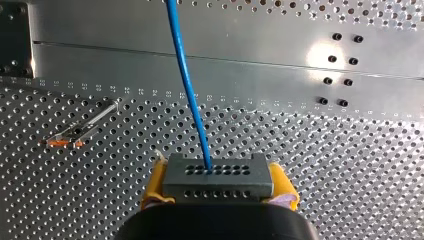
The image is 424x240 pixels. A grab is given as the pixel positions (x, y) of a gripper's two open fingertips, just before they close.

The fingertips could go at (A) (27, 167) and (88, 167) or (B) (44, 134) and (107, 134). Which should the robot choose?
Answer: B

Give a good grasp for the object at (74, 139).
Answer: [[74, 115], [76, 150]]

